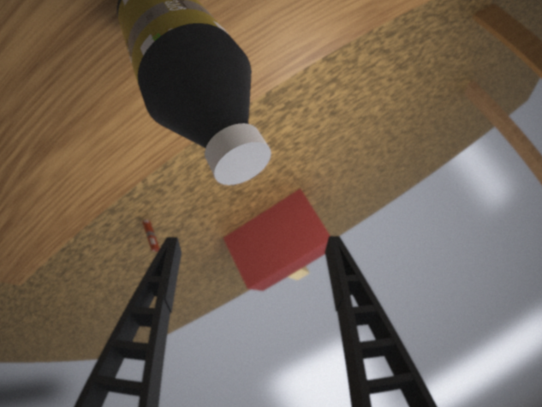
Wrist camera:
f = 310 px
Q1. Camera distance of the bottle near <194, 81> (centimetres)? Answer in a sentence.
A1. The camera's distance to the bottle near <194, 81> comes out to 15 cm.

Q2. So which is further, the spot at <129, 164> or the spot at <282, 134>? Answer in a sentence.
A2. Of the spot at <129, 164> and the spot at <282, 134>, the one sitting further away is the spot at <282, 134>.

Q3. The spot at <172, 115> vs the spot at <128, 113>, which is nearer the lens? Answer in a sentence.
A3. From the camera's viewpoint, the closer of the spot at <172, 115> and the spot at <128, 113> is the spot at <172, 115>.

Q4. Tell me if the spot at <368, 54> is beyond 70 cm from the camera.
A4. yes

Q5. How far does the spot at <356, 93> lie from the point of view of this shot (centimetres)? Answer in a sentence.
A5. The estimated depth of the spot at <356, 93> from the camera is 189 cm.

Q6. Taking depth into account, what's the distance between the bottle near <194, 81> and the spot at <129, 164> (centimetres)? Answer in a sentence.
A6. The distance of the bottle near <194, 81> from the spot at <129, 164> is about 30 cm.

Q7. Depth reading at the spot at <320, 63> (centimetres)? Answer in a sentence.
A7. Seen from the camera, the spot at <320, 63> lies at a depth of 153 cm.

